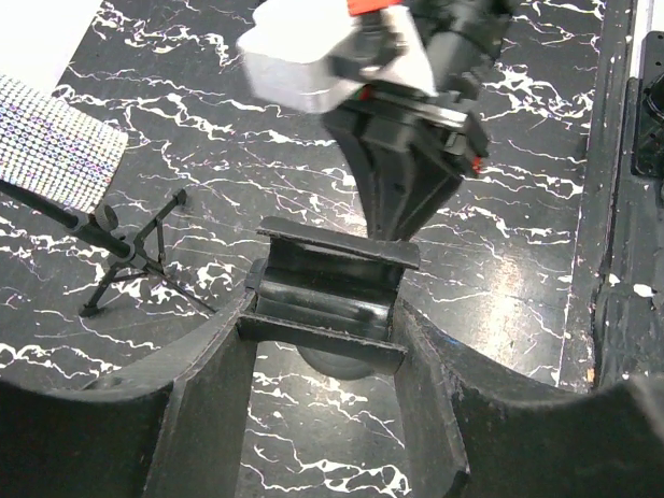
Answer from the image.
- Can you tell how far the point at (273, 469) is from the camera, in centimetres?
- 7.7 cm
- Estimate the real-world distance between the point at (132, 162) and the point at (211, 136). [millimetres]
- 107 mm
